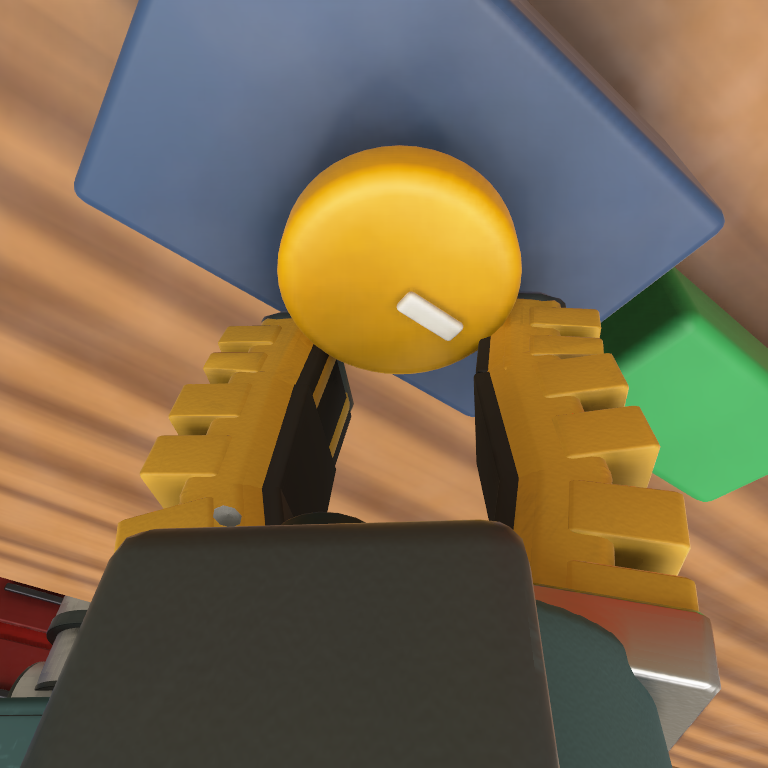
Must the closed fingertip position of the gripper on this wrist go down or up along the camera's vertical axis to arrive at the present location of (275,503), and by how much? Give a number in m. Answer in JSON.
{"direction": "down", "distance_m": 0.020}

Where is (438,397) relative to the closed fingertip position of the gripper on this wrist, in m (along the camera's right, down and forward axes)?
(0.012, 0.004, 0.045)

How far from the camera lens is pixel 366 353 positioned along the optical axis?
0.120 m

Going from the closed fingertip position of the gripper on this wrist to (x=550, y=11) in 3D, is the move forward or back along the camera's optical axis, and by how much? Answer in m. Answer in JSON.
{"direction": "forward", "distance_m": 0.023}

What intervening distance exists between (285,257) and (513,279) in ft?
0.142

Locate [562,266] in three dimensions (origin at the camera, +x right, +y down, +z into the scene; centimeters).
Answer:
(4.5, -2.9, 14.1)

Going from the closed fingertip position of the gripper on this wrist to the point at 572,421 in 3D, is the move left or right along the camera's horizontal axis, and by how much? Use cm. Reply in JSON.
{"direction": "right", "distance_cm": 2.6}

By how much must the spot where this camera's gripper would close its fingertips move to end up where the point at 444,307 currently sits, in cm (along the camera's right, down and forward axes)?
(0.7, -1.5, -1.9)

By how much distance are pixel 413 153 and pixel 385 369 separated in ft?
0.148

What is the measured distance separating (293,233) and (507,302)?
1.69 inches

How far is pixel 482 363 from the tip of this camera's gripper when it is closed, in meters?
0.024

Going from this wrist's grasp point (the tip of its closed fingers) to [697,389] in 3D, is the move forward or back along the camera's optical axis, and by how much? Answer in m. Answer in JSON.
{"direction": "forward", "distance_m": 0.067}

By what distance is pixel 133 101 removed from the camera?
0.381 ft

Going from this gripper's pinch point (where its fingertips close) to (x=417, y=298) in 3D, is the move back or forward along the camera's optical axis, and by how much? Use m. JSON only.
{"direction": "back", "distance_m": 0.022}

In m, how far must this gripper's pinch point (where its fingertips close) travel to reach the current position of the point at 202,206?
0.064

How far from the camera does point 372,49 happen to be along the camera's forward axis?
108mm

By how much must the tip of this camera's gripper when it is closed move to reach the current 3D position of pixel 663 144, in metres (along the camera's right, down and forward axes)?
(0.066, -0.061, 0.012)

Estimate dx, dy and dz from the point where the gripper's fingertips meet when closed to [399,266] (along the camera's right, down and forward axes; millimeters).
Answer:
(-2, -22, -25)

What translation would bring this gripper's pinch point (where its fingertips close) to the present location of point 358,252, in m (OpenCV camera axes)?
(-0.010, -0.024, -0.027)

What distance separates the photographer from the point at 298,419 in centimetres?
10.7
